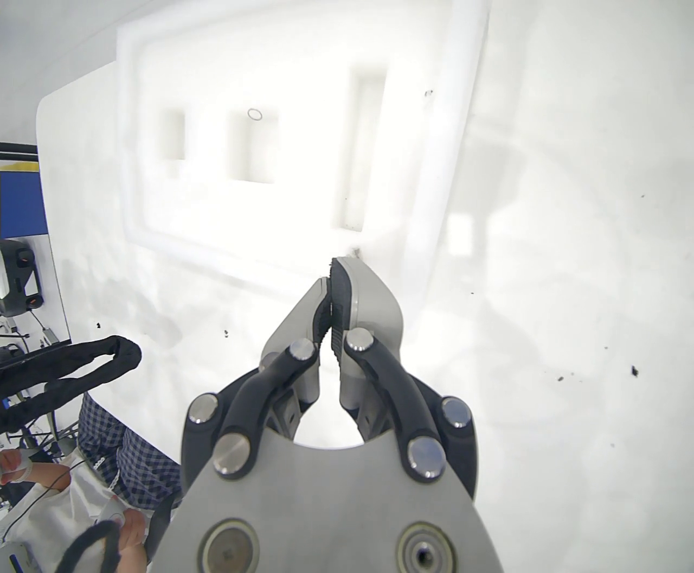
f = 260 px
(1) What is the direct line distance between the surface at (105, 57) and the surface at (433, 106)?
[a] 188.3 centimetres [b] 495.9 centimetres [c] 305.6 centimetres
Solution: [a] 188.3 centimetres
(2) What's the additional depth of the surface at (105, 57) compared with the surface at (433, 106)?
[a] 189.4 centimetres [b] 348.8 centimetres [c] 642.6 centimetres [d] 102.8 centimetres
Solution: [d] 102.8 centimetres
(3) Could you estimate how far the surface at (195, 323) is from the camera?
[a] 9.0 centimetres [b] 4.7 centimetres [c] 16.9 centimetres [d] 32.0 centimetres
Solution: [d] 32.0 centimetres
(4) Of the surface at (169, 138) and the surface at (493, 171), which has the smaller depth?
[a] the surface at (493, 171) [b] the surface at (169, 138)
Solution: [a] the surface at (493, 171)
(5) Quick one: depth of the surface at (332, 249)?
[a] 12.0 centimetres [b] 19.0 centimetres
Solution: [b] 19.0 centimetres
(6) Along the viewing direction, how far away is the surface at (286, 250)?
[a] 34.3 centimetres [b] 56.7 centimetres [c] 93.6 centimetres [d] 20.8 centimetres
Solution: [d] 20.8 centimetres
(7) Any idea how far the surface at (493, 171) is from the surface at (195, 323)?
[a] 73.6 centimetres [b] 34.4 centimetres
Solution: [b] 34.4 centimetres
